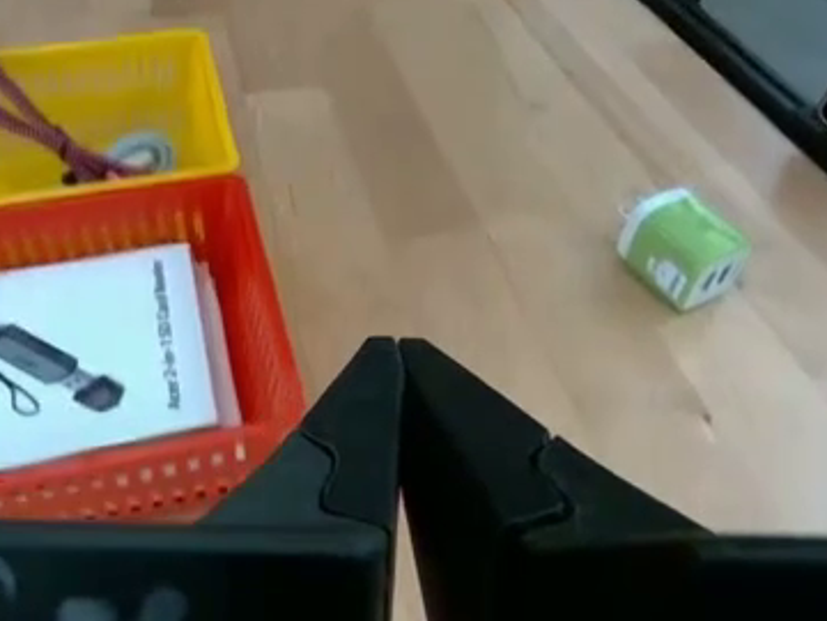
[request] Camera-to-white printed packet range? Give it in cm.
[reply] 24.0 cm
[request] Camera-to-green block range? Give it in cm.
[reply] 29.6 cm
[request] Camera-to-yellow basket range? Give it in cm.
[reply] 36.2 cm
[request] How far is it from the yellow basket near column 86, row 88 over to the green block near column 678, row 251? Give it in cm.
[reply] 27.6 cm
